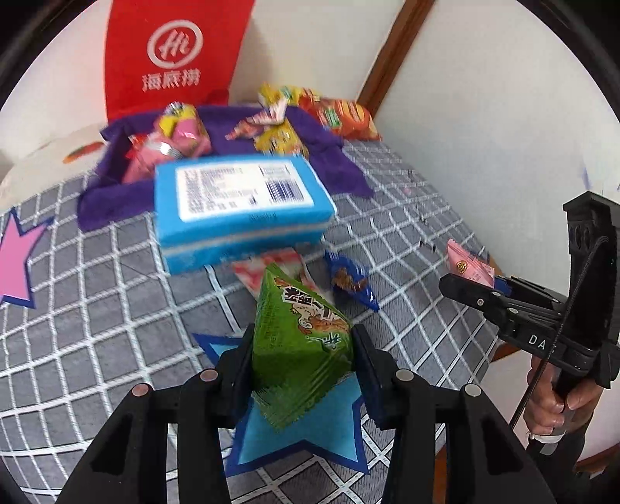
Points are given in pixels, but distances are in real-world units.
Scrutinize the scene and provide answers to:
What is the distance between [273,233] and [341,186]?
0.161m

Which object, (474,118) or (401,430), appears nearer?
(401,430)

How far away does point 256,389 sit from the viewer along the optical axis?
3.65 inches

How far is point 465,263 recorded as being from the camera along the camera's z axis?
0.155 metres

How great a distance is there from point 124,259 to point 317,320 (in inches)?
7.50

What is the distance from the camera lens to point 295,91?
413 mm

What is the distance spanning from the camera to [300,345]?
85mm

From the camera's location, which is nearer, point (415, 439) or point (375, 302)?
point (415, 439)

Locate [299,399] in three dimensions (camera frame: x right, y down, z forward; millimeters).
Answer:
(-3, 52, 85)

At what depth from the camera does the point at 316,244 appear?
0.827 feet

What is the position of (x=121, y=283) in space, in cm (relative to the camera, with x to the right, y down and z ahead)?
(-16.1, 1.2, 16.2)

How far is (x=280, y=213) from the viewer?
188 mm

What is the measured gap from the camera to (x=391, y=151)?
51.0 centimetres

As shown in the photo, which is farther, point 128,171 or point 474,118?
point 474,118

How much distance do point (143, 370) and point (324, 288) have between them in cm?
17.5

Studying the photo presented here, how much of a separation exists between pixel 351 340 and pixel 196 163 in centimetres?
19.5

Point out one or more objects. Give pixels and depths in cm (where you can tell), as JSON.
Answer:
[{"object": "checked bedspread", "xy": [97, 302]}, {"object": "blue box", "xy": [240, 209], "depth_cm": 17.4}, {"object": "green snack packet", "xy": [300, 341], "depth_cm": 8.6}, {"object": "purple cloth", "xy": [333, 171], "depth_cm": 29.2}]

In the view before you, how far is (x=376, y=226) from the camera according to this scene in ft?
1.007
